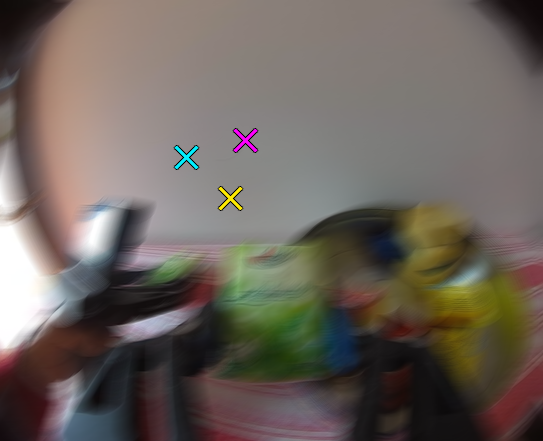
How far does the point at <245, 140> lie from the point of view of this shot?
24.2 cm.

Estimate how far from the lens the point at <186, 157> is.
26.1 cm.

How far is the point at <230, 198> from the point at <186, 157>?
8.8 cm.

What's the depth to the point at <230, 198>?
28.7 cm.

